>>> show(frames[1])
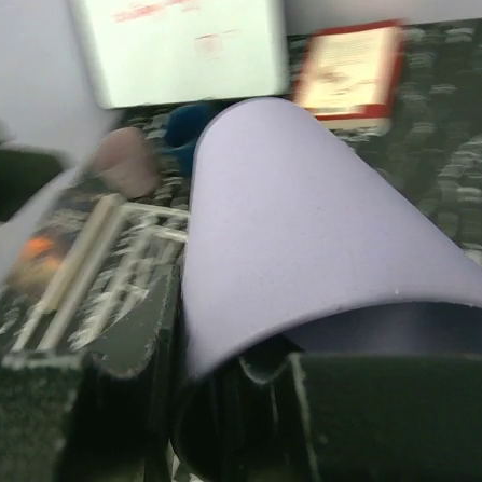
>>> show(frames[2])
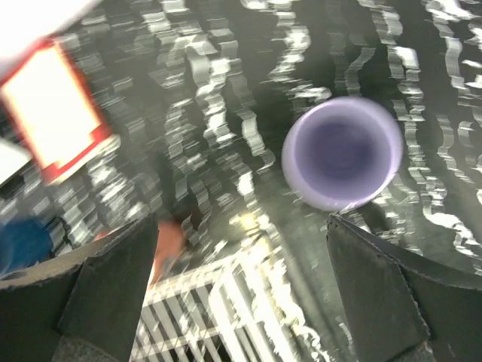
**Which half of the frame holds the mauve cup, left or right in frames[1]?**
left

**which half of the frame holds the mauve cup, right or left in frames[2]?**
right

